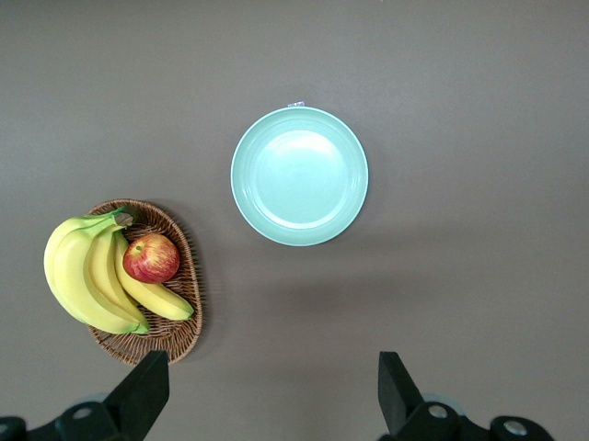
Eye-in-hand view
(1) Taking x to grow rightward, would the offset dx = x_centre - x_object for the apple be positive or negative?
a) positive
b) negative
Solution: a)
(2) For a grab at the centre of this view, which way should the robot correct to get the apple, right or left?
a) left
b) right
Solution: a)
